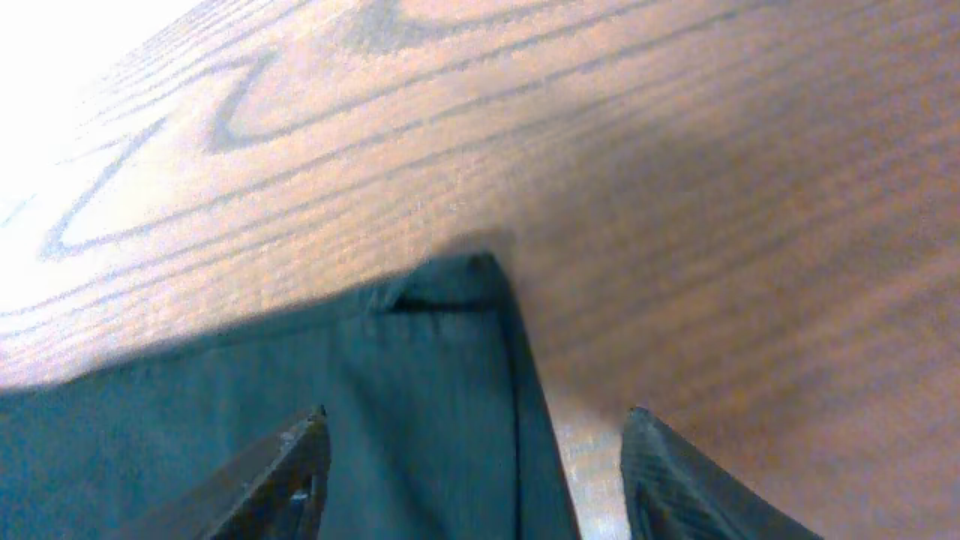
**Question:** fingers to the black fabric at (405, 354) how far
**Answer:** 7.4 cm.

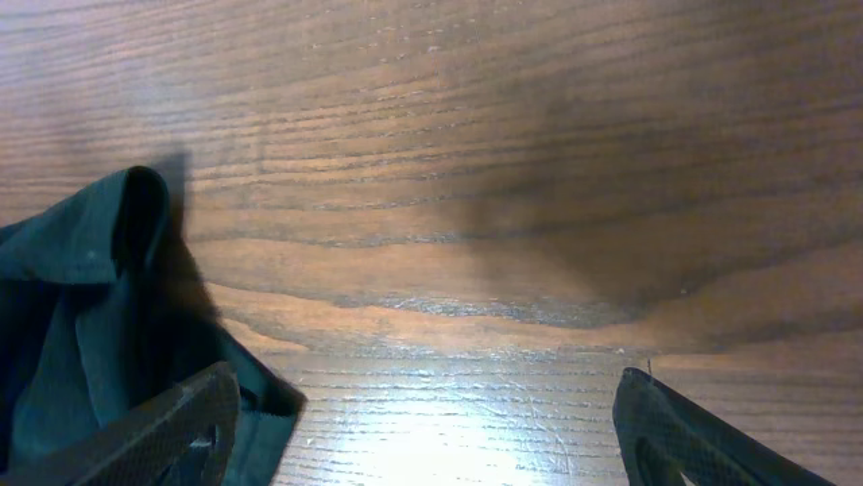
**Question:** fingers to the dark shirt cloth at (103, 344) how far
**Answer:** 16.2 cm.

